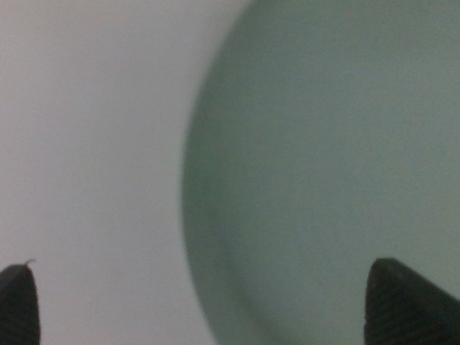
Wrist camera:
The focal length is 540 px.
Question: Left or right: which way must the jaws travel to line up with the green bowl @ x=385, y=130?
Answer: Right.

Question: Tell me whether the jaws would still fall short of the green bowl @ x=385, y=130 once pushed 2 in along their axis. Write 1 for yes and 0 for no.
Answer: 1

